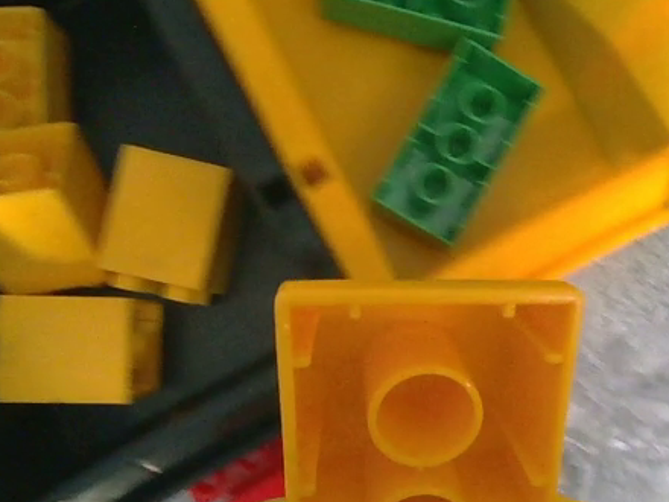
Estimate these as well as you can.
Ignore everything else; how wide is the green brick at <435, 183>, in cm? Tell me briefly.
Around 3.0 centimeters across.

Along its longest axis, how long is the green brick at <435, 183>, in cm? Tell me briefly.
close to 6.2 centimeters

